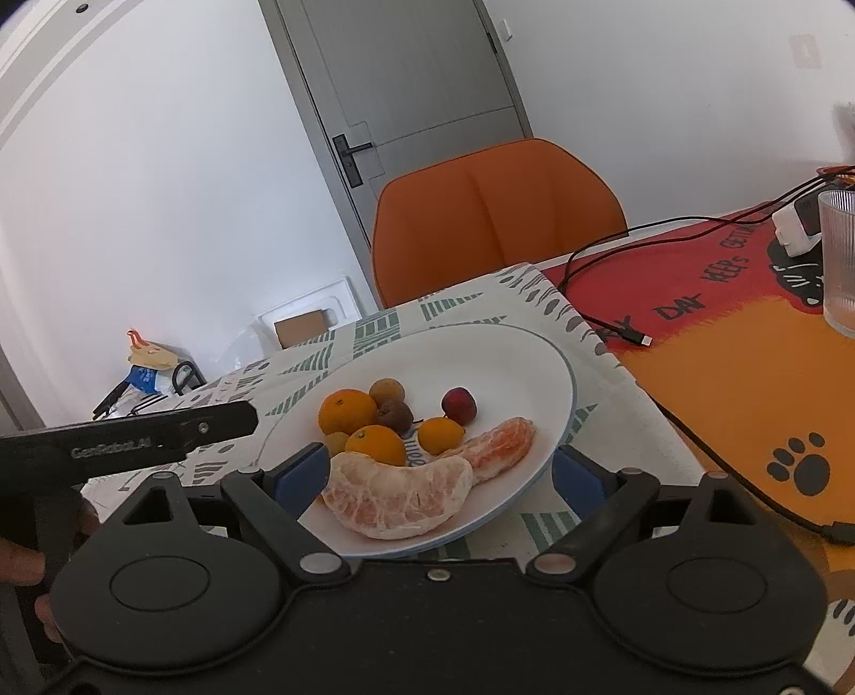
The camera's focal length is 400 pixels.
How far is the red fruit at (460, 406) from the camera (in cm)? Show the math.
Real size ≈ 2.4 cm
Edge pixels: (445, 394), (475, 418)
Apparent size = sqrt((475 - 445)^2 + (418 - 394)^2) = 38 px
Depth = focal length * real size / apparent size = 400 * 2.4 / 38 = 25.3 cm
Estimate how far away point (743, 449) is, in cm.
16.6
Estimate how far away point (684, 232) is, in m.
0.438
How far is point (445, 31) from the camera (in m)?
1.261
